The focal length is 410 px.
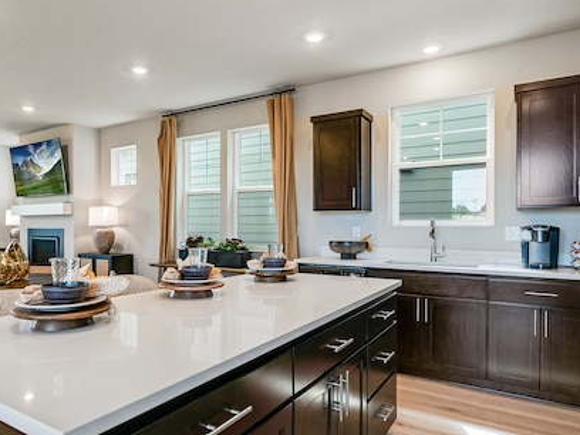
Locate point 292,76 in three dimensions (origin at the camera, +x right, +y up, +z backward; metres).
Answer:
(0.00, 1.48, -4.31)

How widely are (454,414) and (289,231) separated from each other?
2332mm

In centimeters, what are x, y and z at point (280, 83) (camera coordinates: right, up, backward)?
(-13, 147, -452)

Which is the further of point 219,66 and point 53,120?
point 53,120

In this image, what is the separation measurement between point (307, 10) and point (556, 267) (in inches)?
107

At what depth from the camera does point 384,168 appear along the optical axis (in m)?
4.20

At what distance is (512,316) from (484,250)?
2.48 feet

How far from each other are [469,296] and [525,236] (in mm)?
647

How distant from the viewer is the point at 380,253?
4.22m

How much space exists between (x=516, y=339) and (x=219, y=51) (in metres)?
3.34

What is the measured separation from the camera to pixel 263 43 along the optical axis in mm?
3509

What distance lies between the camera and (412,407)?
9.57ft

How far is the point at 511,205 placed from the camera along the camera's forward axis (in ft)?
12.1

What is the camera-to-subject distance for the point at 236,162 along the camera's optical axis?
518 cm

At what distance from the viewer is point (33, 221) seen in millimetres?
6439

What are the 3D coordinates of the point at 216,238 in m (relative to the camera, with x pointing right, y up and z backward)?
(-1.00, -0.28, -5.35)

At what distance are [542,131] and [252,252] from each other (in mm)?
2982

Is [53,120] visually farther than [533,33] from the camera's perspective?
Yes

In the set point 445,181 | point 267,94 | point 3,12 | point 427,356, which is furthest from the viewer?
point 267,94

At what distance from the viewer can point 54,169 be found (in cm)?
599

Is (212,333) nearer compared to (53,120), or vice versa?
(212,333)

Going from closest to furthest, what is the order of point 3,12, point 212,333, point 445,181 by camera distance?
point 212,333, point 3,12, point 445,181

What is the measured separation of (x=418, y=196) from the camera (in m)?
4.14
